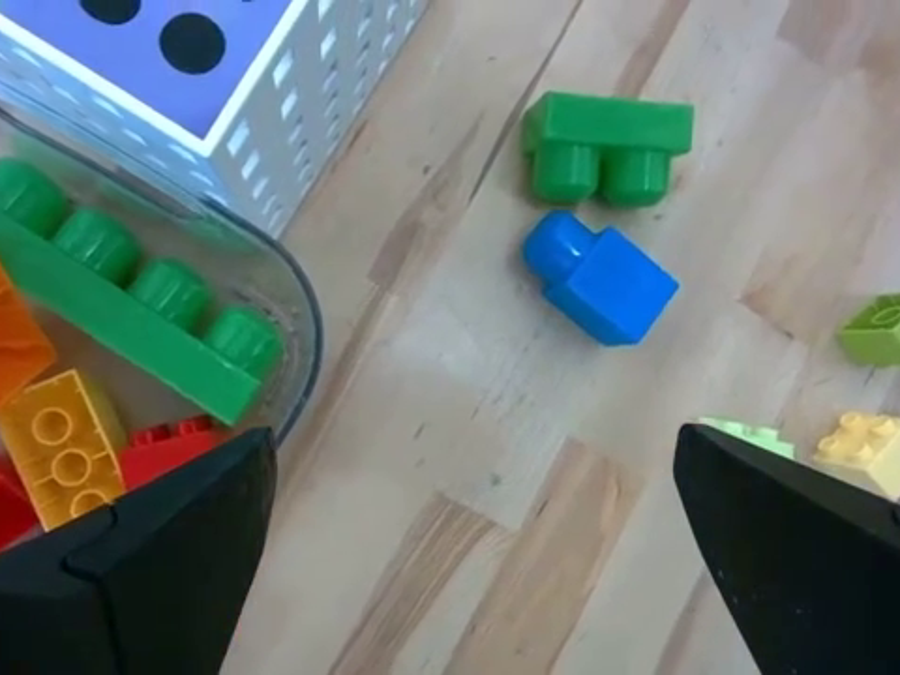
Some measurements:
Operator: If you want to line up with the yellow brick at pixel 878,450, is it a left or a right move?
A: left B: right
Robot: B
Operator: Question for the scene: gripper goes 80 mm ahead in its facing direction — is the yellow brick at pixel 878,450 still beyond it?
A: Yes B: No
Robot: A
Operator: aim check on the blue brick at pixel 606,284, tolerance 20 mm
A: No B: Yes
Robot: A
Operator: Report the depth value at the green brick at pixel 895,336.
A: 470 mm B: 257 mm
Robot: B
Operator: How far laterally do the gripper fingers have to travel to be aligned with the green brick at pixel 895,336?
A: left 190 mm B: right 190 mm
Robot: B
Operator: From this vantage point, how far off is the blue brick at pixel 606,284?
A: 239 mm B: 114 mm C: 54 mm D: 503 mm
Robot: A
